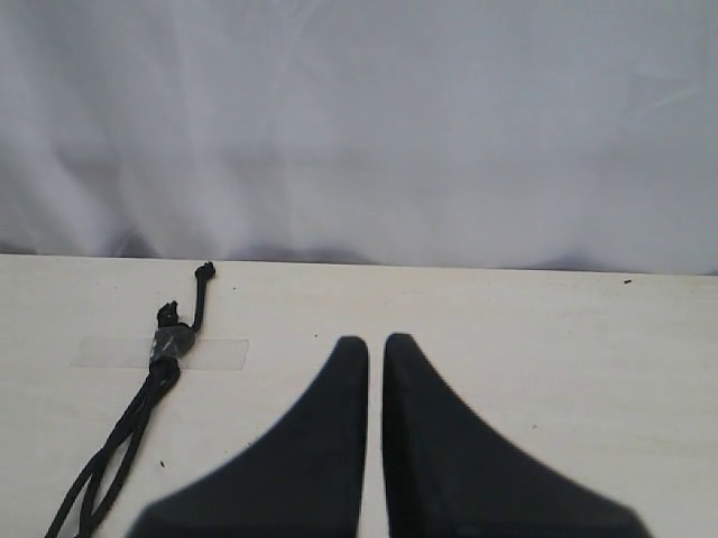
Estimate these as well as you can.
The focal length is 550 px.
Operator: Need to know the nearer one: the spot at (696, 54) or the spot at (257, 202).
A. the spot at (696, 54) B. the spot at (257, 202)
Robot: A
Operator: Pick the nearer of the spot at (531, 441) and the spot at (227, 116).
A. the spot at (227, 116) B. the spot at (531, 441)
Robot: B
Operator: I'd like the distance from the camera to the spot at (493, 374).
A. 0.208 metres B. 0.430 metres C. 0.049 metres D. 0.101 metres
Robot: B
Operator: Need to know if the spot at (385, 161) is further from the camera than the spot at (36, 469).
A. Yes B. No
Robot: A
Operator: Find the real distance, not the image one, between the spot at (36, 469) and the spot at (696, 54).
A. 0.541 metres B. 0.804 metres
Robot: A
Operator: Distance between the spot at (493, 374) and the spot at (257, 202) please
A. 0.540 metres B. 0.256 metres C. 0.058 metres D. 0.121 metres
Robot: B
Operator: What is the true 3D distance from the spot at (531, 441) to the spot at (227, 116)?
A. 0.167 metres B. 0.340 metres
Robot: B
